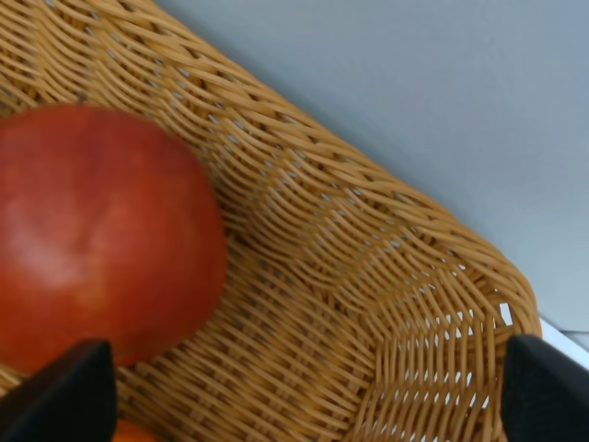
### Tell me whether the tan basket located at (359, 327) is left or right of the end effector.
right

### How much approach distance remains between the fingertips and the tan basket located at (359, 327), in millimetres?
99

